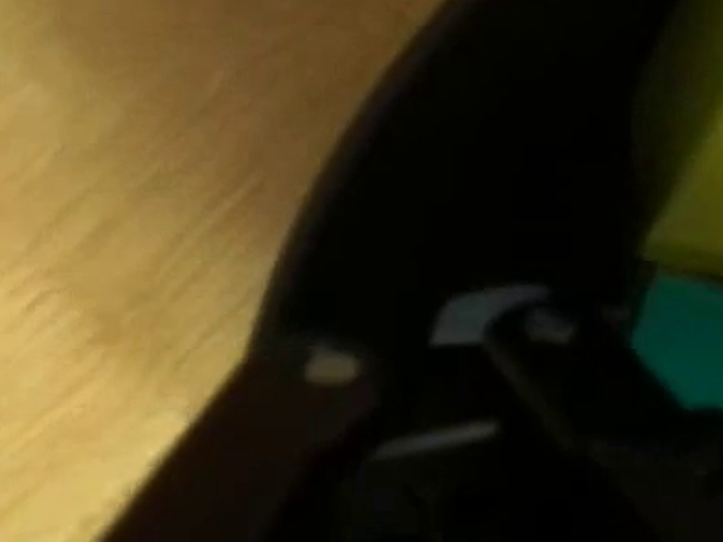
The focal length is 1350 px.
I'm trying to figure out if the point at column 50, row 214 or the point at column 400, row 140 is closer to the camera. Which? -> The point at column 400, row 140 is in front.
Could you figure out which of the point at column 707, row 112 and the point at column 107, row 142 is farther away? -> the point at column 107, row 142
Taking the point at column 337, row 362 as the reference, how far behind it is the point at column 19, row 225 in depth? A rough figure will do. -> 90 millimetres more distance.
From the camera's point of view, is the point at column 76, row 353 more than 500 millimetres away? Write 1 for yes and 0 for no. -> 0
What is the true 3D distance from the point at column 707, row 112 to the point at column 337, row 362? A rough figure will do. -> The distance is about 50 millimetres.
